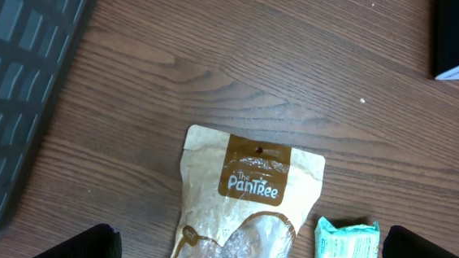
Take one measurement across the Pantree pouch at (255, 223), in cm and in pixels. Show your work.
True size ≈ 12.6 cm
Edges: (182, 210), (296, 231)
Size in pixels = √((296 − 182)² + (231 − 210)²) = 116 px
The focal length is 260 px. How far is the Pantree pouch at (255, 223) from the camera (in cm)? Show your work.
Depth = focal length × true size / size in pixels = 260 × 12.6 / 116 = 28.2 cm
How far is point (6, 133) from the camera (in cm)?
19.6
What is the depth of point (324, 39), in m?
0.300
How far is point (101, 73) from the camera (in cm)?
27.3
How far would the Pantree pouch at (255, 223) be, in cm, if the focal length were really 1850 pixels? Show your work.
Depth = focal length × true size / size in pixels = 1850 × 12.6 / 116 = 200.9 cm
